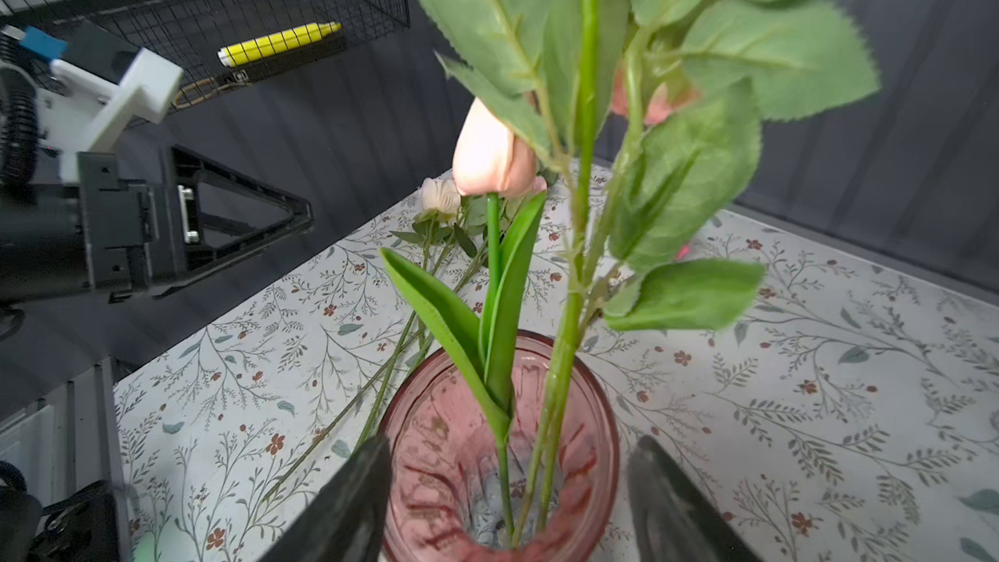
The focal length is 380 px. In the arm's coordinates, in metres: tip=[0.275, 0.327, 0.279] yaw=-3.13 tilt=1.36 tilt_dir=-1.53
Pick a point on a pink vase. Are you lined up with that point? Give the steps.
Pink vase: at (434, 426)
Where the gripper would land if lowered vertically: (531, 541)
Gap right in the image ≈ -0.044 m
Gap up in the image ≈ 0.047 m
Image right, in the arm's axes = (cos(yaw), sin(yaw)) = (cos(-3.13), sin(-3.13)) = (-1.000, -0.012)
Image up, in the arm's axes = (-sin(yaw), cos(yaw)) = (0.012, -1.000)
Move = gap right · image right + gap up · image up = -0.044 · (-1.000, -0.012) + 0.047 · (0.012, -1.000) = (0.045, -0.046) m
Goal = tip + move = (0.275, 0.327) + (0.045, -0.046) = (0.320, 0.281) m
Length of the move = √(0.045² + (-0.046)²) = 0.064 m
Lined up (within 0.02 m)? 0.064 ≥ 0.02, so no
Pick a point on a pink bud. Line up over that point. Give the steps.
Pink bud: at (494, 165)
Where the gripper would land if lowered vertically: (531, 541)
Gap right in the image ≈ 0.000 m
Gap up in the image ≈ 0.084 m
Image right, in the arm's axes = (cos(yaw), sin(yaw)) = (cos(-3.13), sin(-3.13)) = (-1.000, -0.012)
Image up, in the arm's axes = (-sin(yaw), cos(yaw)) = (0.012, -1.000)
Move = gap right · image right + gap up · image up = 0.000 · (-1.000, -0.012) + 0.084 · (0.012, -1.000) = (0.001, -0.084) m
Goal = tip + move = (0.275, 0.327) + (0.001, -0.084) = (0.276, 0.243) m
Length of the move = √(0.001² + (-0.084)²) = 0.084 m
Lined up before the move (within 0.02 m)? 0.084 ≥ 0.02, so no
